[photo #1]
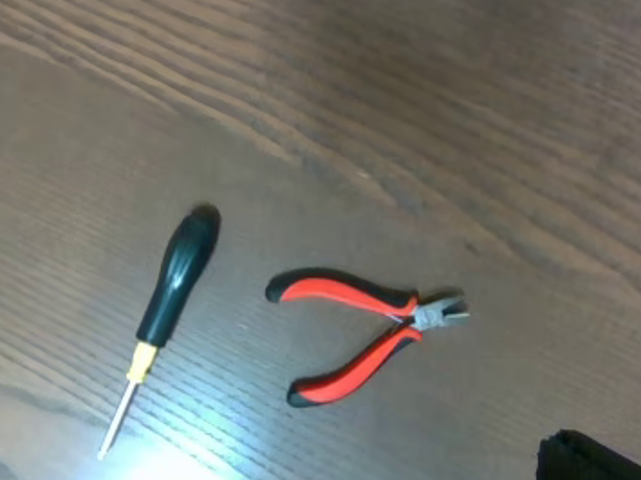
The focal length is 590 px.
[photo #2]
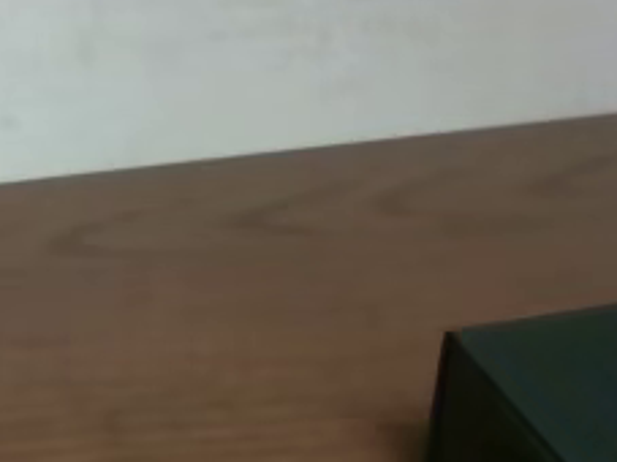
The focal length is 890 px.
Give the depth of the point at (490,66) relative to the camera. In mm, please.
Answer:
662
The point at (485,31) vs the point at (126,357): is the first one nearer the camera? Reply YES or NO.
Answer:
NO
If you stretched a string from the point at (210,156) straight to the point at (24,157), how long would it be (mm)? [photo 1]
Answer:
114
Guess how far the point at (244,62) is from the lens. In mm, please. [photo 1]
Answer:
342
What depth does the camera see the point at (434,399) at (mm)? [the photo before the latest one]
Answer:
337
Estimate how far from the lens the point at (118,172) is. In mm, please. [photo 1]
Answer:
337
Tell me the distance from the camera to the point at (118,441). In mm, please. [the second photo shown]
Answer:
363
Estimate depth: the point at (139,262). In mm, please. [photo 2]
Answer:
496
